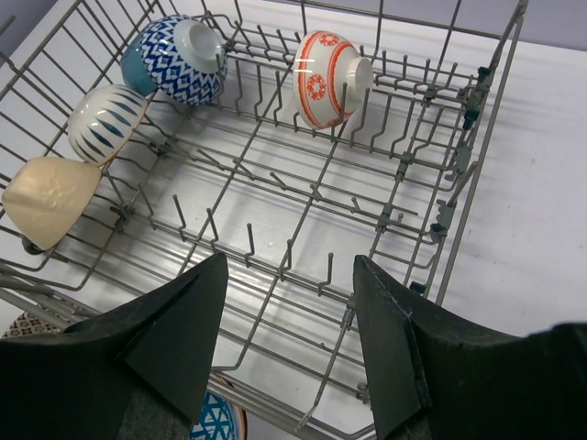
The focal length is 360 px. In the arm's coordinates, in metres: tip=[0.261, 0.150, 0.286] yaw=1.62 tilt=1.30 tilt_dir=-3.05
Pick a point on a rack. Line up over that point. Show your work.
Rack: pixel (231, 176)
Spot straight below the gripper: (330, 334)
Offset right in the image ≈ -0.121 m
Offset up in the image ≈ 0.193 m
Image right, in the arm's axes = (cos(yaw), sin(yaw)) = (cos(1.62), sin(1.62)) = (-0.049, 0.999)
Image up, in the arm's axes = (-sin(yaw), cos(yaw)) = (-0.999, -0.049)
Move = offset right × image right + offset up × image up = -0.121 × (-0.049, 0.999) + 0.193 × (-0.999, -0.049) = (-0.187, -0.130) m
Goal = tip + move = (0.261, 0.150) + (-0.187, -0.130) = (0.074, 0.020) m
Distance to move = √((-0.187)² + (-0.130)²) = 0.228 m
Lined up already (within 0.02 m)? 0.228 ≥ 0.02, so no
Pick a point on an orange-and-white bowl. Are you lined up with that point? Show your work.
Orange-and-white bowl: pixel (328, 61)
Spot straight below the gripper: (330, 334)
Offset right in the image ≈ 0.013 m
Offset up in the image ≈ 0.268 m
Image right, in the arm's axes = (cos(yaw), sin(yaw)) = (cos(1.62), sin(1.62)) = (-0.049, 0.999)
Image up, in the arm's axes = (-sin(yaw), cos(yaw)) = (-0.999, -0.049)
Move = offset right × image right + offset up × image up = 0.013 × (-0.049, 0.999) + 0.268 × (-0.999, -0.049) = (-0.268, 0.000) m
Goal = tip + move = (0.261, 0.150) + (-0.268, 0.000) = (-0.007, 0.150) m
Distance to move = √((-0.268)² + 0.000²) = 0.268 m
Lined up (within 0.02 m)? 0.268 ≥ 0.02, so no
